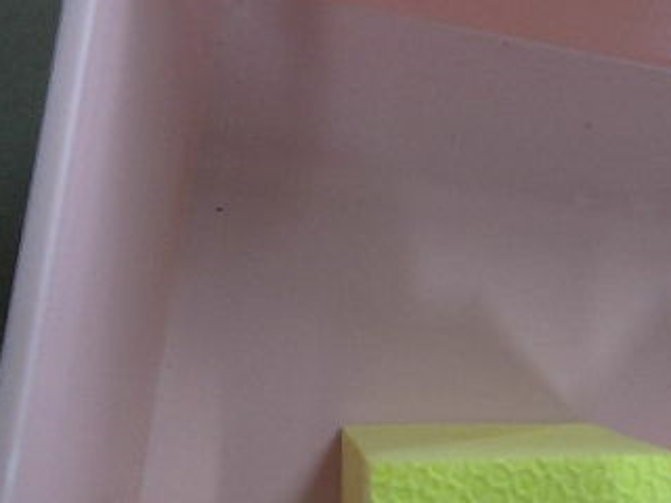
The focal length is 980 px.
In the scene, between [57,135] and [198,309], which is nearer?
[57,135]

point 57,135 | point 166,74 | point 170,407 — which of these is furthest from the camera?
point 170,407

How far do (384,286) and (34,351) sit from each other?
11.6 centimetres

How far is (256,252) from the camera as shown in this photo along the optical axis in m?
0.23

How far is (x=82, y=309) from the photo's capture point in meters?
0.15

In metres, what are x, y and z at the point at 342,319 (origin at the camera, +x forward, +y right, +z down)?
(0.236, 0.002, 0.016)

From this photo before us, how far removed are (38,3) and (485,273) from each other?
0.12 metres

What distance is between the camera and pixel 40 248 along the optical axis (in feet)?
0.44

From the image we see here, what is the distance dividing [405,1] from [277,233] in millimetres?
64

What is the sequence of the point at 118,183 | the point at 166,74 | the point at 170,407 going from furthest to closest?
1. the point at 170,407
2. the point at 166,74
3. the point at 118,183

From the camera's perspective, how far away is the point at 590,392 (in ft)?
0.78

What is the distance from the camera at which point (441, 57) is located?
0.24 metres

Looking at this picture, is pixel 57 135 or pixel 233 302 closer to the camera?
pixel 57 135

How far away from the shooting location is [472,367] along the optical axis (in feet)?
0.78

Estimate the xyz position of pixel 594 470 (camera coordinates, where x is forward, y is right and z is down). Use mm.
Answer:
(175, 47, 40)

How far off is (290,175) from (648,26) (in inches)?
3.66

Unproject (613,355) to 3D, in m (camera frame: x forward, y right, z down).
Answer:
(0.240, 0.070, 0.026)

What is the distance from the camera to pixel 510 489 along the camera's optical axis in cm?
17.4

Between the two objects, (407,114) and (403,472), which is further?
(407,114)

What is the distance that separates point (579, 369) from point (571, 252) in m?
0.03

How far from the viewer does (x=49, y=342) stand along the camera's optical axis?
0.446 ft

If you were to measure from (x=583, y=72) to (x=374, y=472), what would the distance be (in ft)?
0.41

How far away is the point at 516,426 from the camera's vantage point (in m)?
0.23
